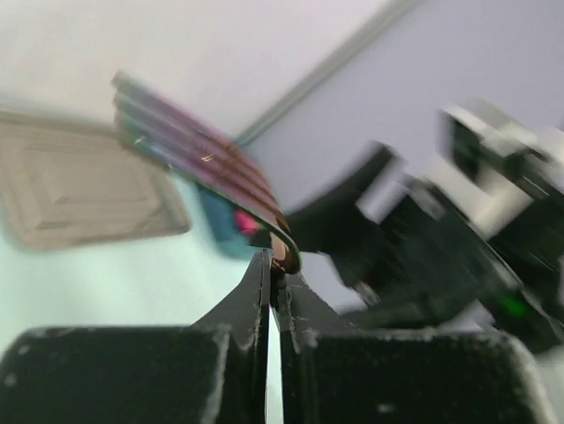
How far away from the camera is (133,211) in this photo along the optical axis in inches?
27.58

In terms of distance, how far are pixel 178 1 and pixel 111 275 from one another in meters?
0.45

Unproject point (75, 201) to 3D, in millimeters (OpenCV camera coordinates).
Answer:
(-344, -18, 612)

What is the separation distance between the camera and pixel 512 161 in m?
0.21

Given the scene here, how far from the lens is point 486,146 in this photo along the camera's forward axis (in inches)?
8.47

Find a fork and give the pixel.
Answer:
[200, 162]

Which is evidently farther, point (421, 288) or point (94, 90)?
point (94, 90)

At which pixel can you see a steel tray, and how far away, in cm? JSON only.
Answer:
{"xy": [73, 185], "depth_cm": 62.6}

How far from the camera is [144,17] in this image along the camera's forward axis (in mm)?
593

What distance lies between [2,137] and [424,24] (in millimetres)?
850

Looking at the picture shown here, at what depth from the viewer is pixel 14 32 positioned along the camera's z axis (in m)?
0.52

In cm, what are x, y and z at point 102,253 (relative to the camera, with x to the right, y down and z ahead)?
(-29.3, 6.7, 59.8)

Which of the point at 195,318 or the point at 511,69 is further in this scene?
the point at 511,69

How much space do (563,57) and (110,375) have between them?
91.4 cm

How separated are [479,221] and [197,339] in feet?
0.80

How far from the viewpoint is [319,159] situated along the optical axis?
3.159 ft

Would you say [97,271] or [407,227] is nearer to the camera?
[407,227]

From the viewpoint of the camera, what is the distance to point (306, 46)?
2.802 feet

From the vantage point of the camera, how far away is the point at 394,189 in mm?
865
